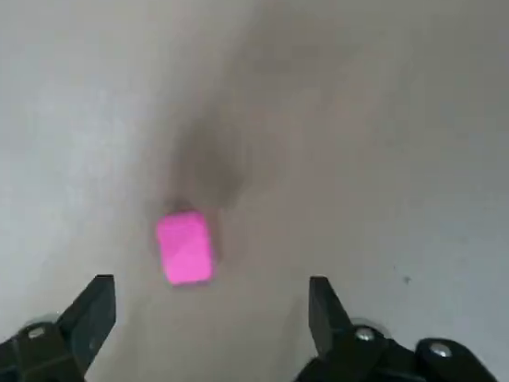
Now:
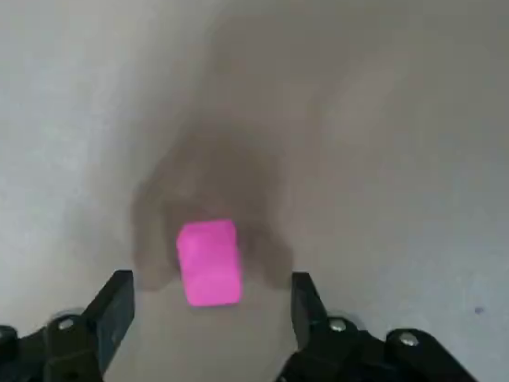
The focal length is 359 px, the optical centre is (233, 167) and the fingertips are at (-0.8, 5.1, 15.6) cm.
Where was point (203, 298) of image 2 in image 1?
[180, 277]
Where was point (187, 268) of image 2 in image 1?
[164, 252]
